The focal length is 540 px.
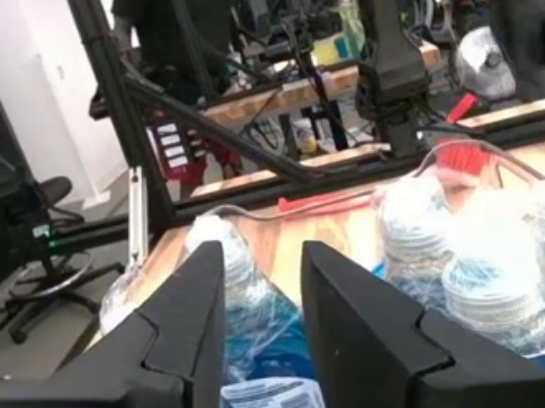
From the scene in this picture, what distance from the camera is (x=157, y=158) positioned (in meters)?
0.813

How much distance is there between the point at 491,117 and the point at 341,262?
0.778m

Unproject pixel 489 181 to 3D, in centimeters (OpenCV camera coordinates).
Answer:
(24.9, -2.6, 63.9)

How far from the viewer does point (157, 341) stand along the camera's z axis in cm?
6.6

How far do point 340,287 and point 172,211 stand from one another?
760 millimetres

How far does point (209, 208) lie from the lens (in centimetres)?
81.6

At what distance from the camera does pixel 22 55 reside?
3506mm

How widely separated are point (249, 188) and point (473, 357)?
2.512ft

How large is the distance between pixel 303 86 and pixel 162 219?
3.571 ft

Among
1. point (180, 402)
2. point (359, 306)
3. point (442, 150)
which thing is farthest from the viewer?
point (442, 150)

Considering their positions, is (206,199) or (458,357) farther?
(206,199)

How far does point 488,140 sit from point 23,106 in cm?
356.8

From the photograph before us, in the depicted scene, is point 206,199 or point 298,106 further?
point 298,106

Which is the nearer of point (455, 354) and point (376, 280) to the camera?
point (455, 354)

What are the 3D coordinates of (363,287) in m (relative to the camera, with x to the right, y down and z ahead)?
(0.014, 0.013, 0.087)

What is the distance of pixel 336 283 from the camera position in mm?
88

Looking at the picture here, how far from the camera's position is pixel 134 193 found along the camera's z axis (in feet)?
2.567

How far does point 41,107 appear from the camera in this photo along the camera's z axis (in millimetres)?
3618

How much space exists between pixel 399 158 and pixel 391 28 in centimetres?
17.7

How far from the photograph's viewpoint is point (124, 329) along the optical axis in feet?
0.225

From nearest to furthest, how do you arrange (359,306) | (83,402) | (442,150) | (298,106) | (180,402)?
(83,402), (180,402), (359,306), (442,150), (298,106)

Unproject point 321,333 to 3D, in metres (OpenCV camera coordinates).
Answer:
(0.008, 0.023, 0.096)

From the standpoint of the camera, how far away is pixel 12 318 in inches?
110.47
